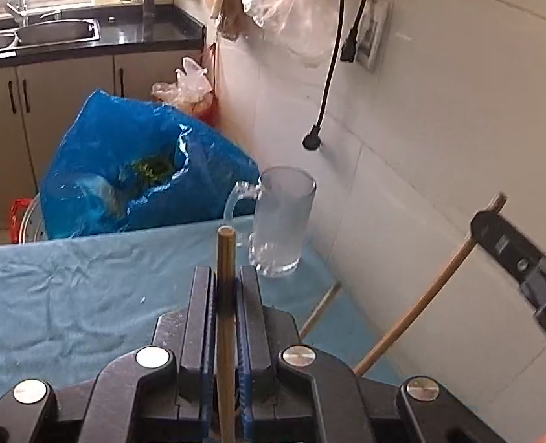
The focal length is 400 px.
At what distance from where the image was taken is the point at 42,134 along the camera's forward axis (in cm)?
130.5

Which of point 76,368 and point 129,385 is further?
point 76,368

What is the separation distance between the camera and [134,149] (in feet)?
2.75

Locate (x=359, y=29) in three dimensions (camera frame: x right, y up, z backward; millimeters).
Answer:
(151, 311, -592)

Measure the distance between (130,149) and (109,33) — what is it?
831mm

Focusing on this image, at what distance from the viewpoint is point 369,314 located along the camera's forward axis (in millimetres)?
736

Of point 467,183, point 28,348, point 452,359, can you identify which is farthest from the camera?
point 452,359

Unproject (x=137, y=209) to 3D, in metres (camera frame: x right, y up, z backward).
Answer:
(-0.236, 0.018, -0.669)

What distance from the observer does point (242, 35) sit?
1033mm

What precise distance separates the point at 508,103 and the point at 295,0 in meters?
0.42

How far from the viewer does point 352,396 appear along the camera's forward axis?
0.07 m

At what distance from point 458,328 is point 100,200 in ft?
2.35

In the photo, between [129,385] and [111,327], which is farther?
[111,327]

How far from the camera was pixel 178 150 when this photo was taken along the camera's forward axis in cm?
74.8

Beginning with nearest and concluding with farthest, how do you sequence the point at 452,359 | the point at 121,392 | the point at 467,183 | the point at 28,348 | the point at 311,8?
the point at 121,392 < the point at 28,348 < the point at 467,183 < the point at 452,359 < the point at 311,8

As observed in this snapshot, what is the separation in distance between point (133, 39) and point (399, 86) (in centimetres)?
111.6

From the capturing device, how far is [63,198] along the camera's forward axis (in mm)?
721

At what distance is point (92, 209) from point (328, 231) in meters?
0.49

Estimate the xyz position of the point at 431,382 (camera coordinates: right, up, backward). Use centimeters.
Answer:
(3.3, -3.4, -7.4)

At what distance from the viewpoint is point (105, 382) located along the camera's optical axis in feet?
0.23

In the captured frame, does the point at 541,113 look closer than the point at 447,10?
Yes

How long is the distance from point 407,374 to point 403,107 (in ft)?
1.48

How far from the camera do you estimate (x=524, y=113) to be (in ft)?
1.25
